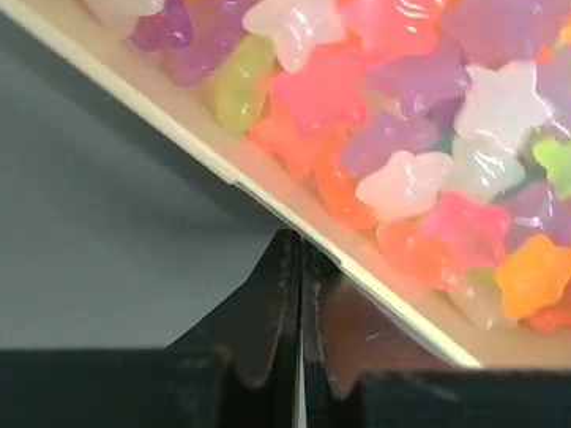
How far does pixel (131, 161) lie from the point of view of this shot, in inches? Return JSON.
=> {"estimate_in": 5.7}
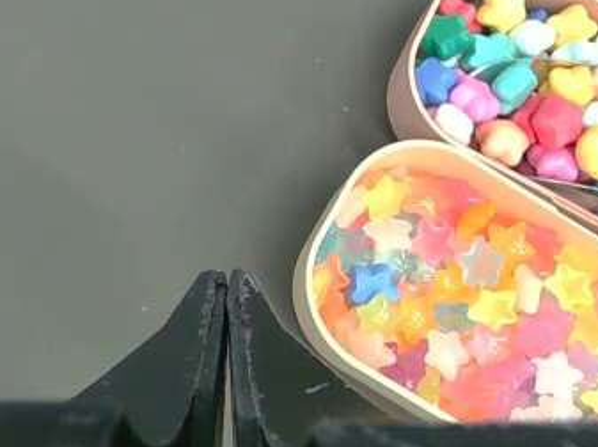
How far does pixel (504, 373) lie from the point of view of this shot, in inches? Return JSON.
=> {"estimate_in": 12.2}
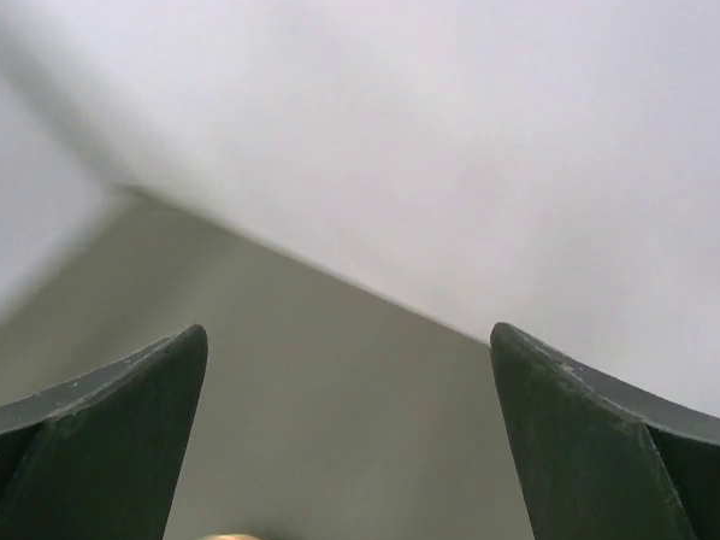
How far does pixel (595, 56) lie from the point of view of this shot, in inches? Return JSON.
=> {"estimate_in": 8.7}
